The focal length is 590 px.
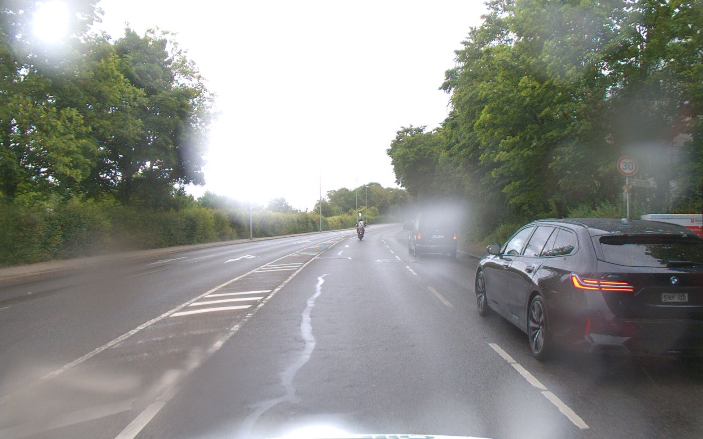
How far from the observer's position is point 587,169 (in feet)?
66.2

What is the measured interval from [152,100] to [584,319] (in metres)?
28.9

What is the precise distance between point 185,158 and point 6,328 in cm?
2661

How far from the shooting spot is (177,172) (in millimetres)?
35148

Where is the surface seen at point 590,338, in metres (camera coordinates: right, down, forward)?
(2.03, 1.02, 5.15)

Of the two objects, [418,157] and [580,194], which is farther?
[418,157]

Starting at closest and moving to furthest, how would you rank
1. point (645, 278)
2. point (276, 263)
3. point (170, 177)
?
point (645, 278) < point (276, 263) < point (170, 177)

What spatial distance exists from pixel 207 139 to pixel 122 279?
21384 mm

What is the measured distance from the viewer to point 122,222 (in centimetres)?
2851

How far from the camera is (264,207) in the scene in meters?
62.3

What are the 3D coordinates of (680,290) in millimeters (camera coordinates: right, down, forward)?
(2784, 611, 5089)

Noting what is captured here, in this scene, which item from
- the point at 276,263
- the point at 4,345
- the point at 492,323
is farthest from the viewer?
the point at 276,263

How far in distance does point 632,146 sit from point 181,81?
90.5 feet

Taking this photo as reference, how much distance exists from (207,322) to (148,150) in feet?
77.8

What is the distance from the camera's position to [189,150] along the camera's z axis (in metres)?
32.7

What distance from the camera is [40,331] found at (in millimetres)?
7551

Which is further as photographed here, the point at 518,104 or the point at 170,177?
the point at 170,177

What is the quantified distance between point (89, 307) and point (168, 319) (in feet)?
7.58

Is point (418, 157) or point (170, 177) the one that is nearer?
point (170, 177)

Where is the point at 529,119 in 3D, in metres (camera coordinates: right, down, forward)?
(6.57, -3.51, 22.48)

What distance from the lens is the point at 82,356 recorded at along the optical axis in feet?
19.8

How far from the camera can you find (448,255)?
23.3 meters

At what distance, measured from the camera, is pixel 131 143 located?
2995 cm
